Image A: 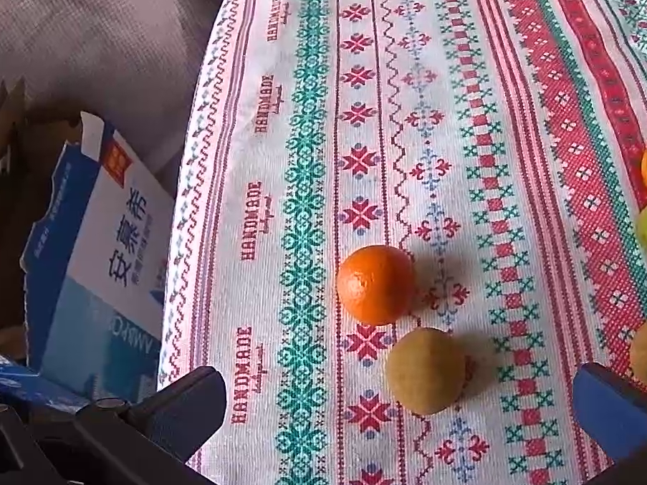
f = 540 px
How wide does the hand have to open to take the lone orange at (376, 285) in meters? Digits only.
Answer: 0.030
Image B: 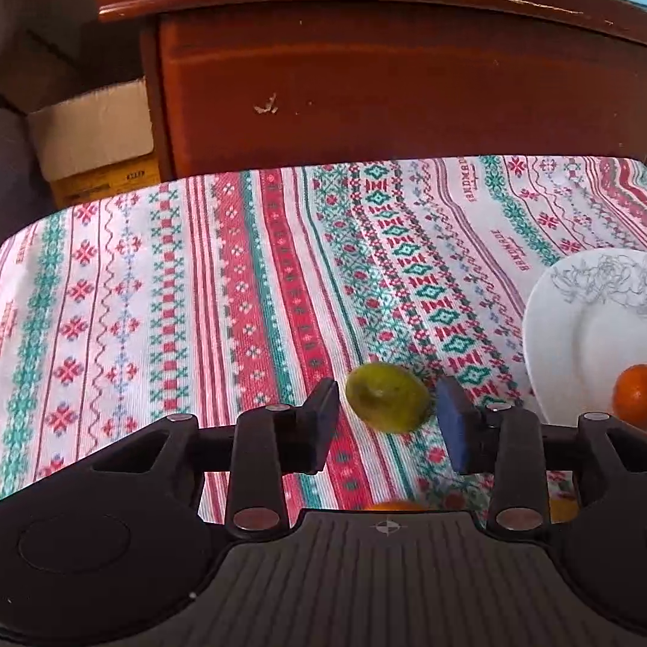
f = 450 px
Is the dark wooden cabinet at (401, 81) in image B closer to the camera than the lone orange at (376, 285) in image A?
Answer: No
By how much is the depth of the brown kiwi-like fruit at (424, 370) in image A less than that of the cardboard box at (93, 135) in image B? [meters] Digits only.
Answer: 0.157
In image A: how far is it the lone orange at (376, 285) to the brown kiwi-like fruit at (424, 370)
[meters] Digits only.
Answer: 0.036
